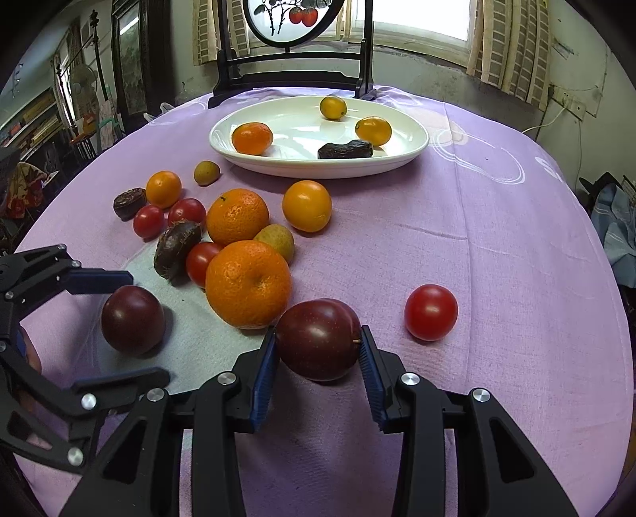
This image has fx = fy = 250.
Question: The spot at x=201, y=175 is how far from the camera (cm)? Tell me briefly.
Answer: The scene depth at the spot at x=201, y=175 is 20.8cm.

Question: Where along the depth axis is the spot at x=361, y=384, counting from the camera (cm)? Use a full sentence.
Answer: From the viewpoint of this photo, the spot at x=361, y=384 is 11.2cm away.

Question: What's the distance to the spot at x=165, y=152 from the camera position (cm)? Use a full sentence.
Answer: Looking through the camera, the spot at x=165, y=152 is about 28.3cm away.

Question: How far back from the lens is the spot at x=446, y=106 (cm)? Use a full sentence.
Answer: The distance from the camera to the spot at x=446, y=106 comes out to 38.7cm.

Question: Please determine how far apart the spot at x=378, y=96 and the spot at x=201, y=175 are. (in cm) Use a full sentence.
Answer: The spot at x=201, y=175 lies at a distance from the spot at x=378, y=96 of about 42.3cm.

Question: I'm trying to figure out how much farther back the spot at x=346, y=83 is than the spot at x=479, y=293. Any idea (cm)? Use a full sentence.
Answer: Subtracting the depth of the spot at x=479, y=293 from that of the spot at x=346, y=83 gives 23.7cm.

Question: From the camera, how far is the spot at x=378, y=96 (cm)? Use a full sentence.
Answer: The estimated depth of the spot at x=378, y=96 from the camera is 41.7cm.

